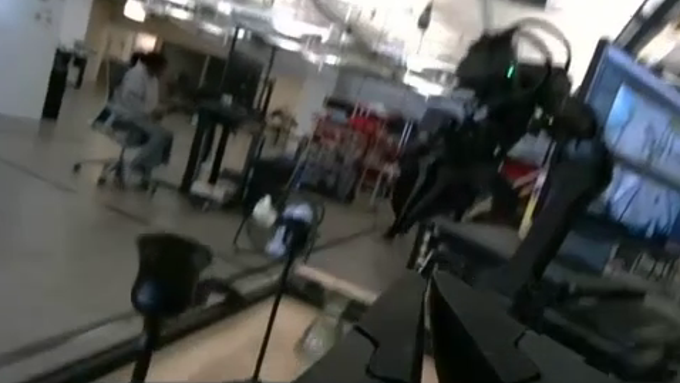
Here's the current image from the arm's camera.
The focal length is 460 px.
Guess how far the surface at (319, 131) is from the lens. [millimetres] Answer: 4108 mm.
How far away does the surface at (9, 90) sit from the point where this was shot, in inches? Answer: 151.9 in.
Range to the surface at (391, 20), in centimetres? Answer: 427.9 cm.
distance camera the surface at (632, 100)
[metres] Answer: 1.039 m.
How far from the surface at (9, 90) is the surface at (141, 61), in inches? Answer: 47.7 in.
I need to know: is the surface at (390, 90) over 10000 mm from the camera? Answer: No.
